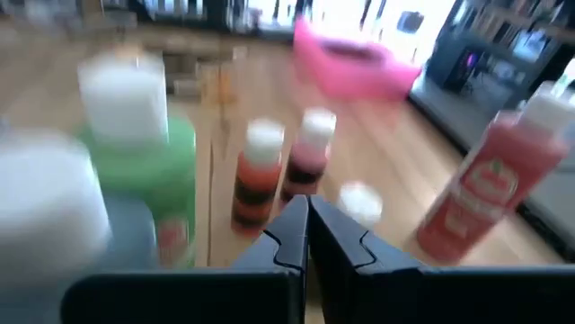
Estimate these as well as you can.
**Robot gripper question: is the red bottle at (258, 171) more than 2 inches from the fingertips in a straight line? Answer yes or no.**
yes

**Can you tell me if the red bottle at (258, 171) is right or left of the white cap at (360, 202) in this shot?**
left

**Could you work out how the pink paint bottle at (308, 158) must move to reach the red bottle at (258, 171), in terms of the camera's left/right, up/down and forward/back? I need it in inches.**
left: 1.5 / down: 0.4 / back: 1.2

